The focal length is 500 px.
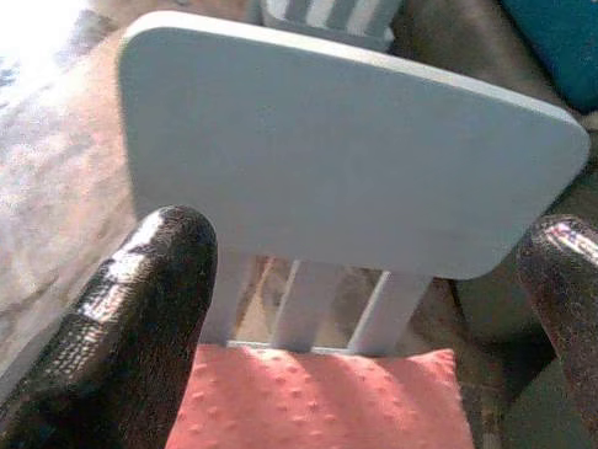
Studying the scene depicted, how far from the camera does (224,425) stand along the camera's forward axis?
44.5 centimetres

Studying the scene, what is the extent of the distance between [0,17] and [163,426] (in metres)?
1.465

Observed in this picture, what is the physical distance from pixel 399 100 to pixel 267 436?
30.7 centimetres

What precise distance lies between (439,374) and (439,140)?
0.946 feet

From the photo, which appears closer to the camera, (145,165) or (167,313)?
(167,313)

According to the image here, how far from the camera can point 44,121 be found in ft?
3.579

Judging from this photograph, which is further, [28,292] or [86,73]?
[86,73]

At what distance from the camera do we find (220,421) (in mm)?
447

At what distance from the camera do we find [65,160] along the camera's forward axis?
3.426 feet

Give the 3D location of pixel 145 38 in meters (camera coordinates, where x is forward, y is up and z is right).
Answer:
(0.320, 0.119, -0.097)

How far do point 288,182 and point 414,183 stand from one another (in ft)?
0.343

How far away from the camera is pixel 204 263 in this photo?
9.5cm

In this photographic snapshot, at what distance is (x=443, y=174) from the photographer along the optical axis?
1.326 feet

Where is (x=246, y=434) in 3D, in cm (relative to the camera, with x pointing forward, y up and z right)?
(44.3, -18.2, -4.4)

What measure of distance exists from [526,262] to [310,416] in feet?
1.341

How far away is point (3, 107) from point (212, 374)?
0.899m

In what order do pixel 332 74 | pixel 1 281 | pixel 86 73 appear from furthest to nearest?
pixel 86 73 → pixel 1 281 → pixel 332 74

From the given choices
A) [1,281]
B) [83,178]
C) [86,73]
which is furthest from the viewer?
[86,73]

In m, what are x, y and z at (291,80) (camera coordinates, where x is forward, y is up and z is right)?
(0.343, 0.100, -0.005)

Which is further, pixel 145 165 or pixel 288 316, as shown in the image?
pixel 288 316

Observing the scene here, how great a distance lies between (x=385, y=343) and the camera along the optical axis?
55.6cm

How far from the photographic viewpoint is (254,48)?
0.328 m

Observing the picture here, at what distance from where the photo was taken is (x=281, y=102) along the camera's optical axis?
1.155 feet
